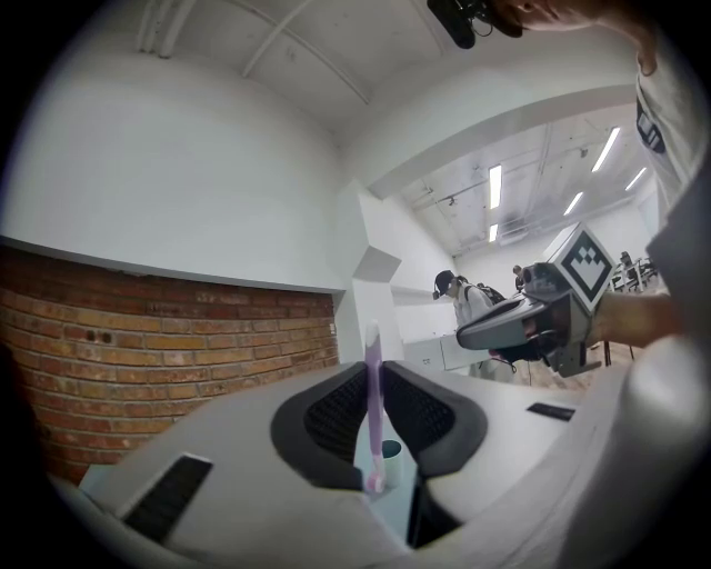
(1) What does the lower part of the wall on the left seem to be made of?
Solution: It seems to be made of brick.
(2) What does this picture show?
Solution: A gripper with dark jaws holds a slim purple object over a pale surface in a white room, with another handheld device and people in view.
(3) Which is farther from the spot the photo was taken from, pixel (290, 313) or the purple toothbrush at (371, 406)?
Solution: Pixel (290, 313)
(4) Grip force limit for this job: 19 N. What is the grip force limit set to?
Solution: 19 N
